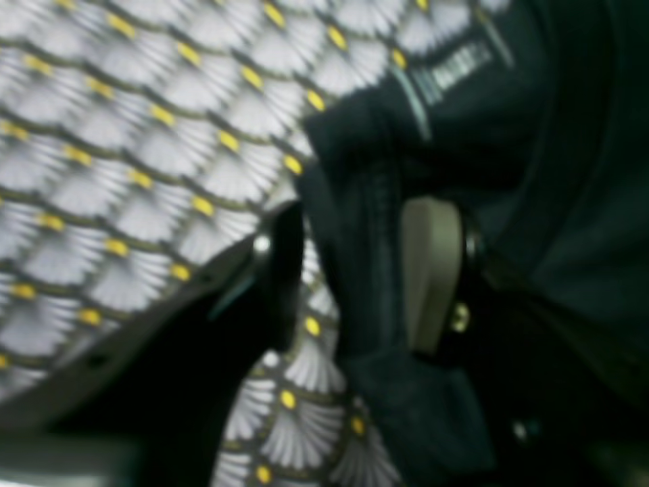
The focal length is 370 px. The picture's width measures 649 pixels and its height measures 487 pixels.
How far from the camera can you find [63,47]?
16.6cm

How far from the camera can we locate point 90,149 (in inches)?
6.32

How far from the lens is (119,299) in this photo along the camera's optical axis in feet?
0.502

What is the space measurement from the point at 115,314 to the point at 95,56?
0.358 ft

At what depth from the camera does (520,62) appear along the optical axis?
138 millimetres

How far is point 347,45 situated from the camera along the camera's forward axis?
0.514 feet

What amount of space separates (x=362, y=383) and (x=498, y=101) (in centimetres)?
11.9

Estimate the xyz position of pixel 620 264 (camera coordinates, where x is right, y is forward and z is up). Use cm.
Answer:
(11.2, 12.8, -0.8)

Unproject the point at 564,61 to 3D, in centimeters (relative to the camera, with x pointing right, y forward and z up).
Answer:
(9.5, 13.7, 7.2)

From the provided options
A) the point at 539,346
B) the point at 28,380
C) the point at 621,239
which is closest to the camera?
the point at 539,346

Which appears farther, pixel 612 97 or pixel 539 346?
pixel 612 97

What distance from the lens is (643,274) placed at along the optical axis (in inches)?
5.00

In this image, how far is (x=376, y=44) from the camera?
0.511ft

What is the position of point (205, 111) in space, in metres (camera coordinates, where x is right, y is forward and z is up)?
(-0.049, 0.159, 0.055)

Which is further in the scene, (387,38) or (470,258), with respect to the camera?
(387,38)

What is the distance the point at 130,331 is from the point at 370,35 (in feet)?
0.480

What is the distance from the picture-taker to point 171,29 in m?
0.163

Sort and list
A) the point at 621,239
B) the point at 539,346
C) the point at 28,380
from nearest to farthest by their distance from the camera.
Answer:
the point at 539,346 → the point at 621,239 → the point at 28,380

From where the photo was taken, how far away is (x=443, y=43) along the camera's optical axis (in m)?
0.152

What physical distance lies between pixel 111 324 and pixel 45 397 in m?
0.106

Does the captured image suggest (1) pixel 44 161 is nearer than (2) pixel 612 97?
No

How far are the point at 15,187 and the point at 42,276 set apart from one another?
3.9cm

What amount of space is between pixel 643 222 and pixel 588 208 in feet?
0.073
